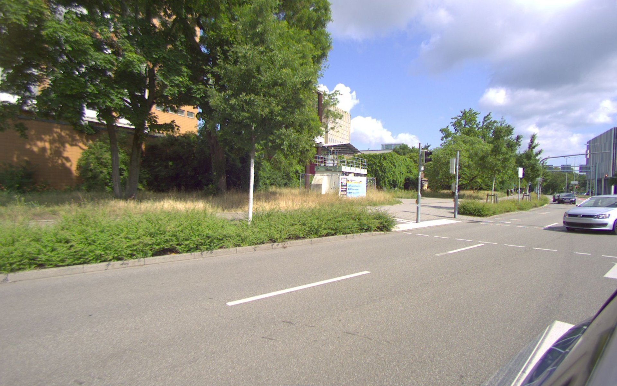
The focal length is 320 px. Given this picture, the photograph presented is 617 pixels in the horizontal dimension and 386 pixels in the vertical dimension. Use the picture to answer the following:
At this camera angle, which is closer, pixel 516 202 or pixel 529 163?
pixel 516 202

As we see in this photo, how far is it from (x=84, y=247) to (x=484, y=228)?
13.1 m

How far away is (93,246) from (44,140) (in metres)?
19.5

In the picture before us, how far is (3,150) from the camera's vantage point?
18.7 m

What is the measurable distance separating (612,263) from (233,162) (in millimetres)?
21571

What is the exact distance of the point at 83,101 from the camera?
35.7 feet

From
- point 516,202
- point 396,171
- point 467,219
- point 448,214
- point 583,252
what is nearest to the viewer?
point 583,252

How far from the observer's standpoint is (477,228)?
12.9 meters

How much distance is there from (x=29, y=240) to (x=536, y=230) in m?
15.2

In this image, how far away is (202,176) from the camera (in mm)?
24527

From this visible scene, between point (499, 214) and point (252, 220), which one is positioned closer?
point (252, 220)

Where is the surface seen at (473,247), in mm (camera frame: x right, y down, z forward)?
(4451, 1483, 8402)

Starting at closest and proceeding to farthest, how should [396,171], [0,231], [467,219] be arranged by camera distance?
[0,231] → [467,219] → [396,171]

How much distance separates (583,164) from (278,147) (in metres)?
88.9

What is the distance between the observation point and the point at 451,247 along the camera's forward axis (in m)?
8.55

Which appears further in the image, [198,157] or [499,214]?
[198,157]

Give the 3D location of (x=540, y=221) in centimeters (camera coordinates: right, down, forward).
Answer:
(1193, 154, 1608)

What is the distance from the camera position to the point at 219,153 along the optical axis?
66.9 feet

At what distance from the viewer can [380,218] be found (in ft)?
38.0

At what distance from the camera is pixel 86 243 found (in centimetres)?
602

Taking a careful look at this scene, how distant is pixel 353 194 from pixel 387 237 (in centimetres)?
1465

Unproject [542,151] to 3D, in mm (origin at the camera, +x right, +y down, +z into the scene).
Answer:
(22179, -3446, 29727)

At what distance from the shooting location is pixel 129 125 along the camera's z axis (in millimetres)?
13590
